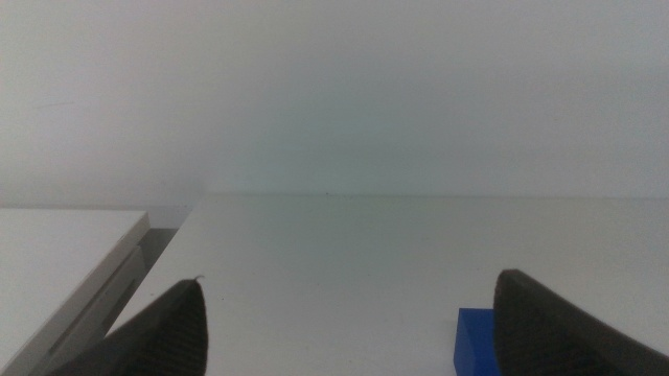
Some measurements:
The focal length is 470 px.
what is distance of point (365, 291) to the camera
I'd estimate 45.0 cm.

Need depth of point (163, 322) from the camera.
Around 9.5 cm.

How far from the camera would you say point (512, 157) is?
That's 62.3 cm.

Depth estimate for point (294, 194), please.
About 65.3 cm from the camera.

